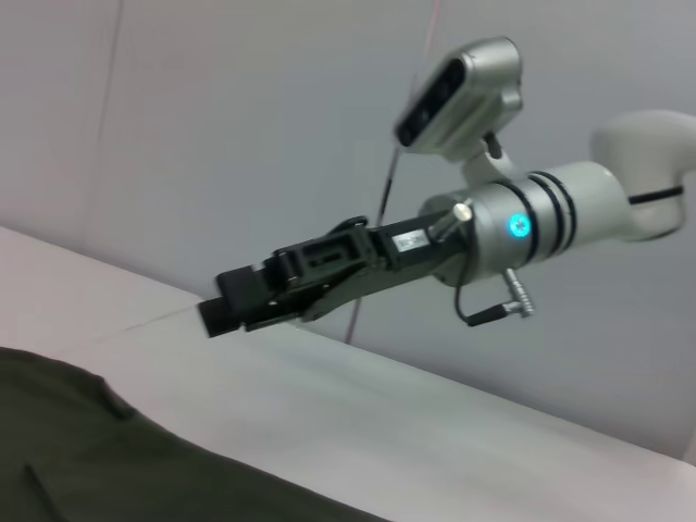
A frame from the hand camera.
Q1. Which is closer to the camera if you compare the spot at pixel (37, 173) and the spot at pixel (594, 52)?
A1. The spot at pixel (594, 52)

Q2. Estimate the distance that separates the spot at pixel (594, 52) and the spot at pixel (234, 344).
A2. 18.4 inches

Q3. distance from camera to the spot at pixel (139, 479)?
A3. 15.8 inches

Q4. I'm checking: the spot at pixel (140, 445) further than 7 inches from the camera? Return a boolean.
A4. True

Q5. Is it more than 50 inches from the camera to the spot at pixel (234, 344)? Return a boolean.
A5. False

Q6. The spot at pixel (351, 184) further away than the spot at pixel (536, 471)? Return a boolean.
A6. True

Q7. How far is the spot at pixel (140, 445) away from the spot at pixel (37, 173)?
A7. 21.8 inches

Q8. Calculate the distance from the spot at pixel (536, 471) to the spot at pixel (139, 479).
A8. 13.2 inches

